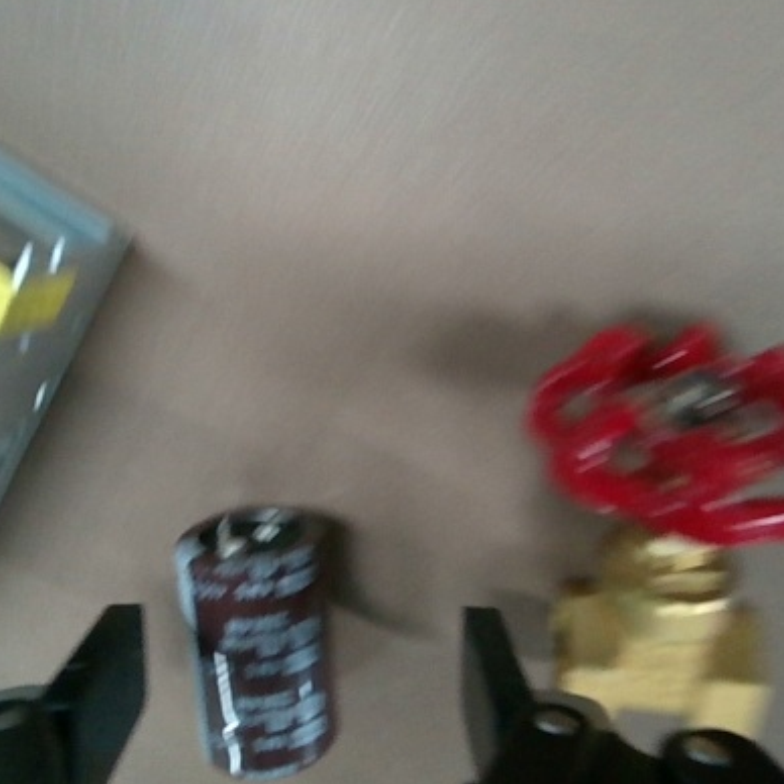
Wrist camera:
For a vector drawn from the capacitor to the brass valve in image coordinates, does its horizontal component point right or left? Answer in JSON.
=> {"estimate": "right"}
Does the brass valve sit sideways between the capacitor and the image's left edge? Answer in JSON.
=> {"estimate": "no"}
